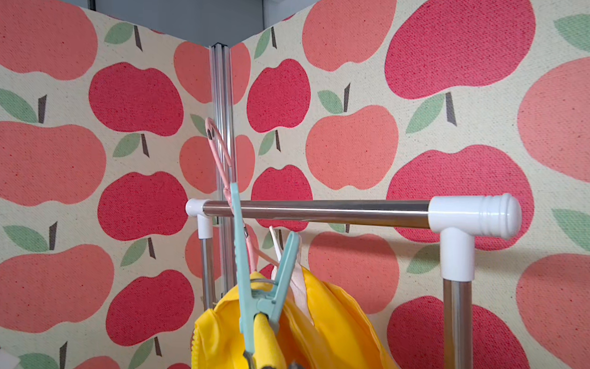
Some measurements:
Query: Please tell me the depth of the spot at pixel 408,255 as seen from the camera. Tell me briefly.
Result: The estimated depth of the spot at pixel 408,255 from the camera is 49.1 centimetres.
Query: Please tell me the depth of the spot at pixel 132,156 as seen from the camera. Tell me briefly.
Result: The estimated depth of the spot at pixel 132,156 from the camera is 59.9 centimetres.
Query: Please tell me the depth of the spot at pixel 131,324 as seen from the camera. Tell me briefly.
Result: The estimated depth of the spot at pixel 131,324 from the camera is 58.5 centimetres.
Query: Please tell me the depth of the spot at pixel 528,26 as seen from the camera. Tell me briefly.
Result: The estimated depth of the spot at pixel 528,26 from the camera is 40.2 centimetres.
